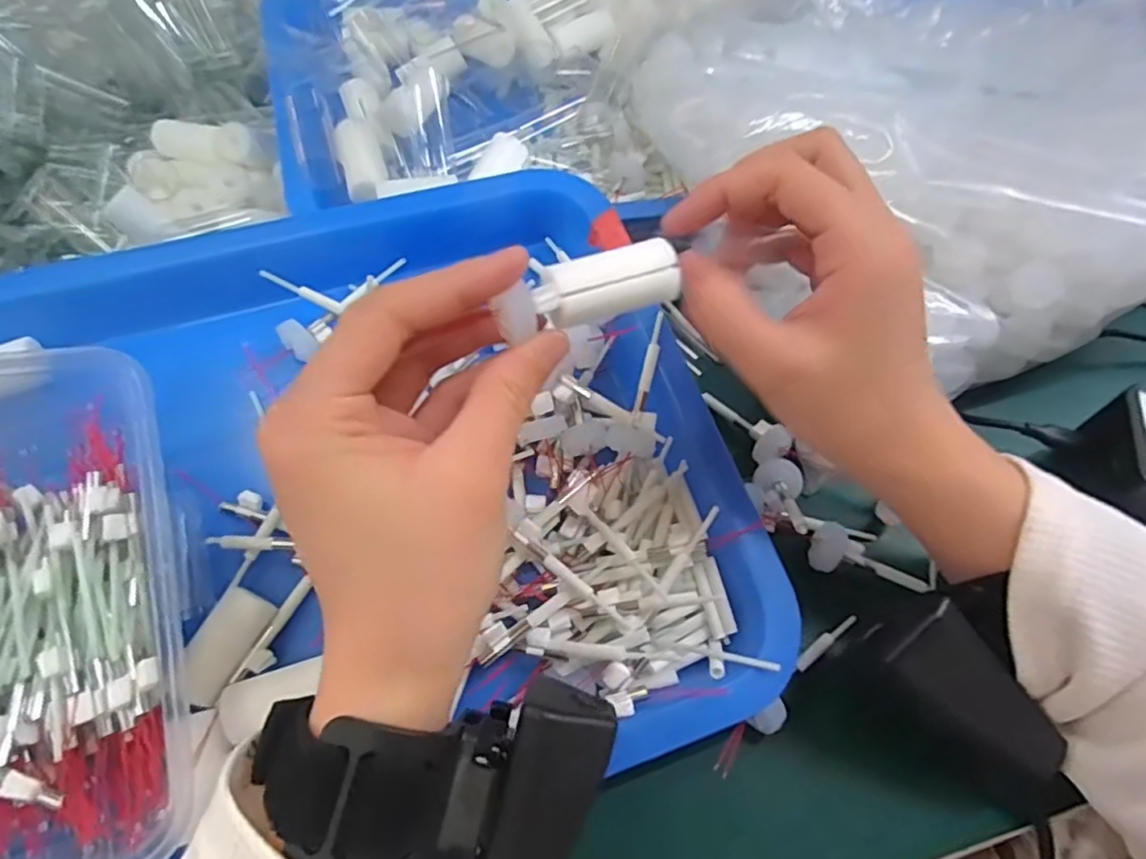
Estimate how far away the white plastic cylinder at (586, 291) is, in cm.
19.4
